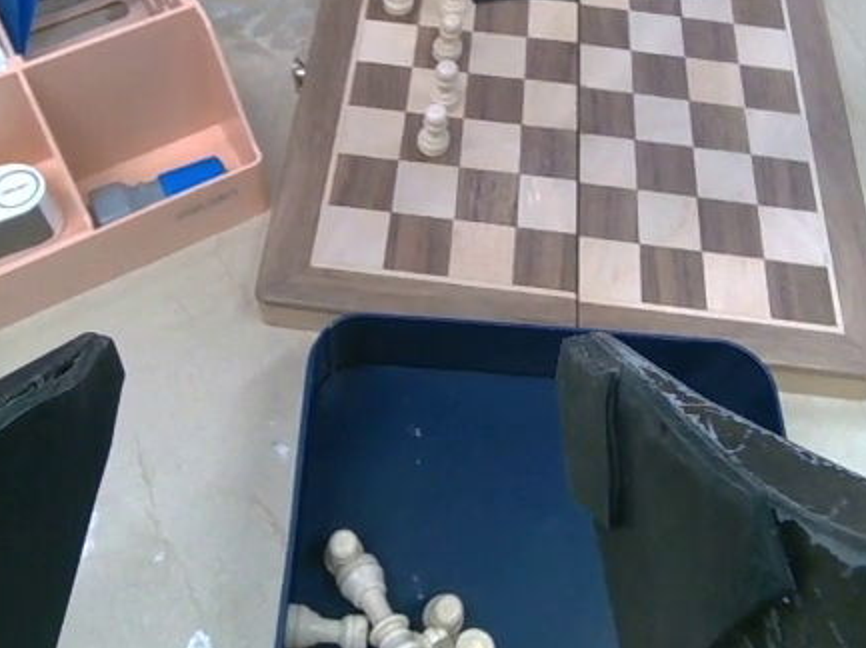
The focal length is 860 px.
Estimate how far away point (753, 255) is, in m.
0.402
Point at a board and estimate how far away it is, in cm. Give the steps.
Location: (639, 201)
Edges: (300, 102), (856, 173)
Span in pixels = √((856 - 300)² + (173 - 102)²) = 561 px
True span ≈ 28.4 cm
Depth = focal length · true span / span in pixels = 860 · 28.4 / 561 = 43.5 cm
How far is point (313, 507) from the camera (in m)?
0.354
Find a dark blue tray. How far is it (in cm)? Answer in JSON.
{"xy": [433, 455], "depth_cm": 36.9}
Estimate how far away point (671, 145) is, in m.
0.435
